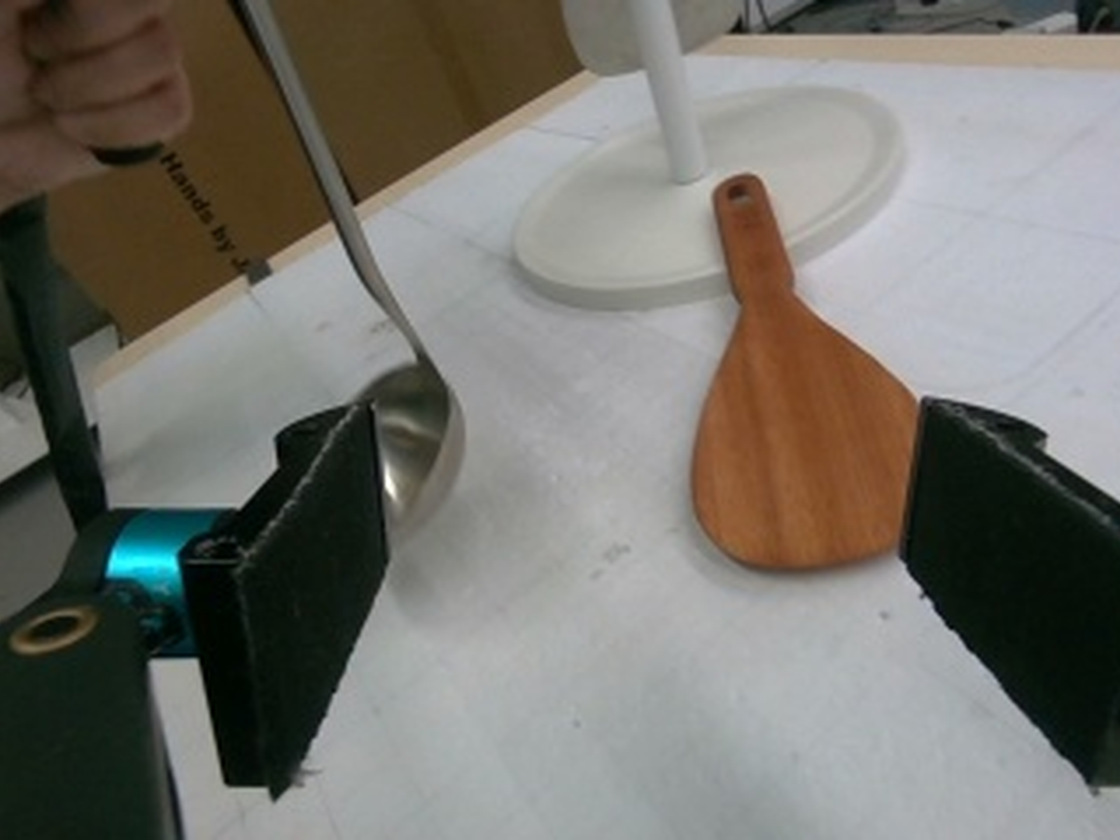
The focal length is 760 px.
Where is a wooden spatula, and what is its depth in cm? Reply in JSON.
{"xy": [799, 463], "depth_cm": 23.3}
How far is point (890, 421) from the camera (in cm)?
23.1
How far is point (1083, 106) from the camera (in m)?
0.343
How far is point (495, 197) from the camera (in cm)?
51.2
